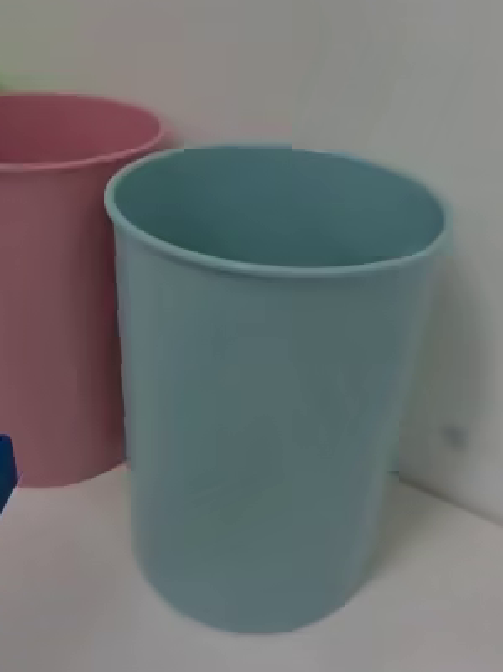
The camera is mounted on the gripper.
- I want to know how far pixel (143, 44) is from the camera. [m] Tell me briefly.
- The z-distance from the camera to pixel (143, 44) is 0.412 m.
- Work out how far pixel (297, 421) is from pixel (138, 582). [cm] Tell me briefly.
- A string stretched from pixel (297, 421) to pixel (138, 582) would measure 15.9 cm.
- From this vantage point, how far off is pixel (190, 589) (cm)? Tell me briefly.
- Relative to the camera, pixel (190, 589) sits at a depth of 35.7 cm.
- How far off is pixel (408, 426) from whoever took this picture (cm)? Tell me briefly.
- From the viewpoint of this photo, pixel (408, 426) is 44.2 cm away.
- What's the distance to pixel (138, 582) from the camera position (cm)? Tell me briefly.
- From the viewpoint of this photo, pixel (138, 582) is 38.1 cm away.
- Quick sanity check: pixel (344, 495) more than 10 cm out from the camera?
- yes
